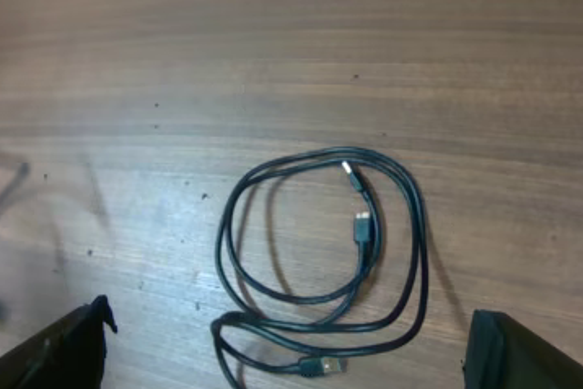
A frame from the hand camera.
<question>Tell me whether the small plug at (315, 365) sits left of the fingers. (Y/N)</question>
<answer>N</answer>
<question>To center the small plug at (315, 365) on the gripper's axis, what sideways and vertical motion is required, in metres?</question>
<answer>Move 0.016 metres right and 0.256 metres down.</answer>
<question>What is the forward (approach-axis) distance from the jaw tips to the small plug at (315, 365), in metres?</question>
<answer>Estimated 0.228 metres.</answer>
